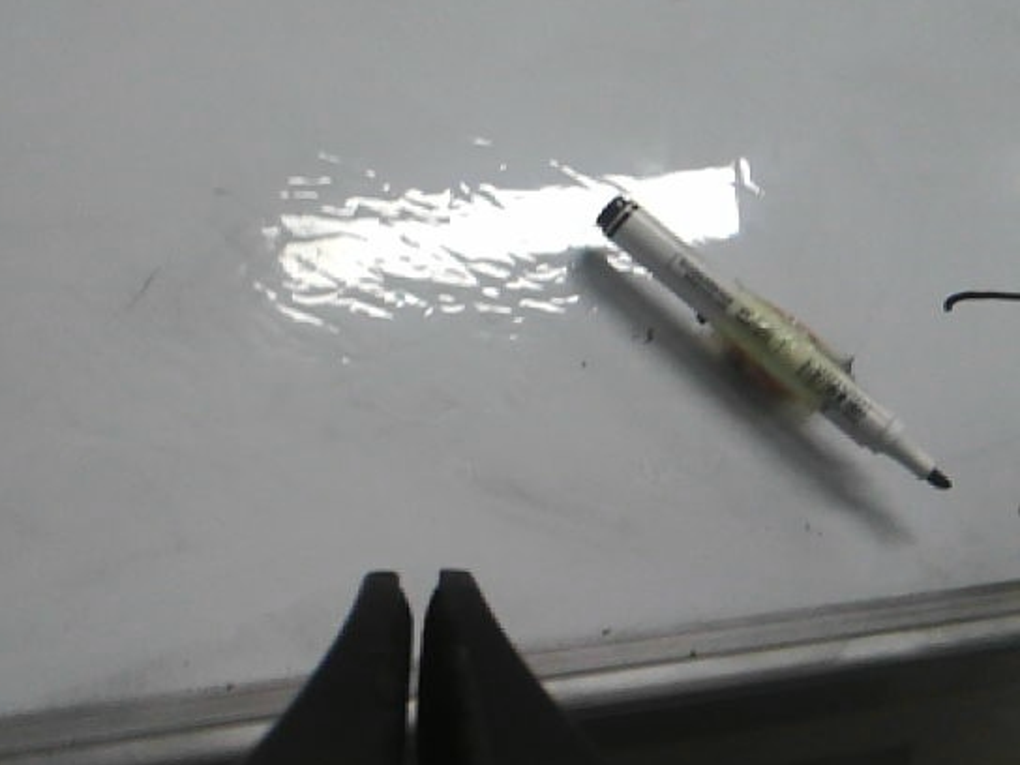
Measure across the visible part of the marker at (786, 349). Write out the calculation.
Physical span ≈ 13.0 cm
Endpoints: (602, 211), (935, 461)
Apparent span = √((935 - 602)² + (461 - 211)²) = 416 px
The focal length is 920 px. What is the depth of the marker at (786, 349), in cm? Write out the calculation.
Depth = focal length · physical span / apparent span = 920 · 13.0 / 416 = 28.8 cm
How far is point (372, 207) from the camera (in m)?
0.314
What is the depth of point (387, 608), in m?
0.100
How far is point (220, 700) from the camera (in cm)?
25.2
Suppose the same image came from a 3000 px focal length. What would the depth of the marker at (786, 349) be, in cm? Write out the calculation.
Depth = focal length · physical span / apparent span = 3000 · 13.0 / 416 = 93.8 cm
